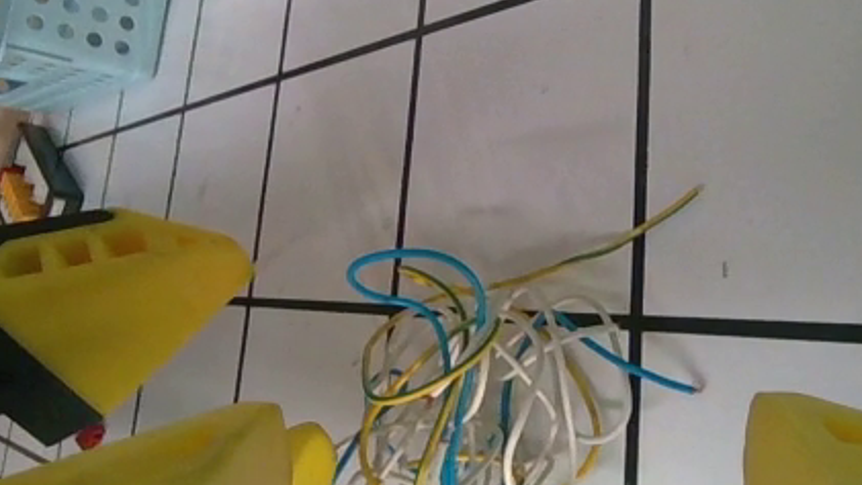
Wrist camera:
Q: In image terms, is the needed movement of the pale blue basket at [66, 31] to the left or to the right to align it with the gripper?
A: right
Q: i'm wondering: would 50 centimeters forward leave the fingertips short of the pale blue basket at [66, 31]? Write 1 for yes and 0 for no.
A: 0
